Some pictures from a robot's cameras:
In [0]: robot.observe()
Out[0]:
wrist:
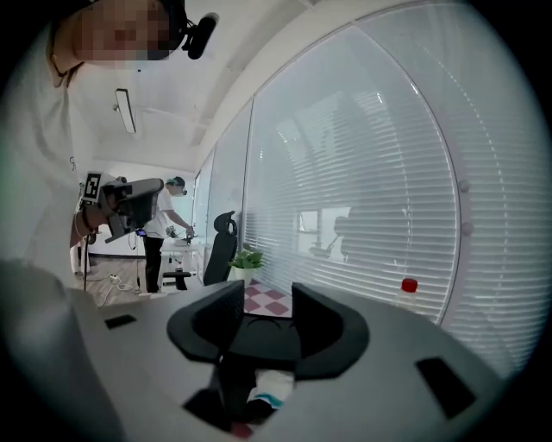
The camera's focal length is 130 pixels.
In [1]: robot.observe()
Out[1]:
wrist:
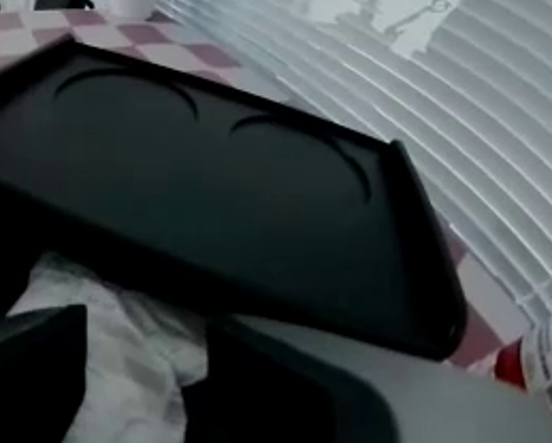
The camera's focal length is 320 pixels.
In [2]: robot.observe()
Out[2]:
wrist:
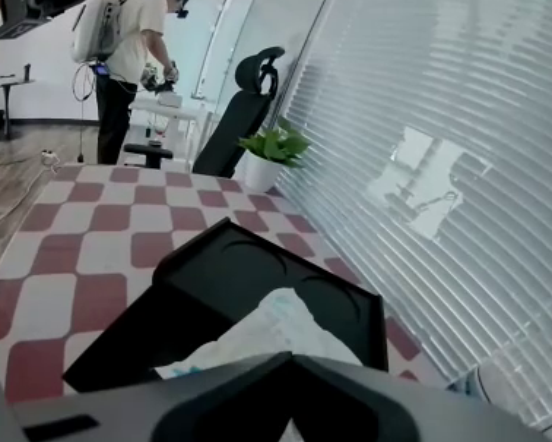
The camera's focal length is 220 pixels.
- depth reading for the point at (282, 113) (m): 0.819
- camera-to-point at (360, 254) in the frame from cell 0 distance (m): 0.385
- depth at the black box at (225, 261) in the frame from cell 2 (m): 0.256
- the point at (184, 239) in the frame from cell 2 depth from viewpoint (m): 0.369
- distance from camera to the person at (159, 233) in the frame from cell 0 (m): 1.204
